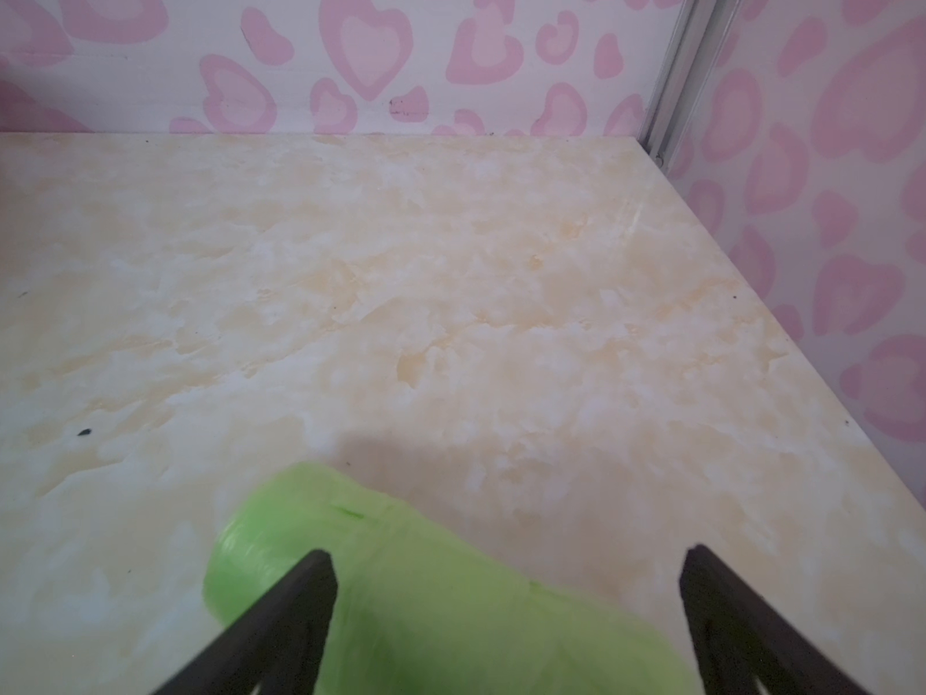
Image-frame vertical shift to point the jaws at the green roll at pixel (443, 624) = down
depth to the green roll at pixel (443, 624) (cm) = 11
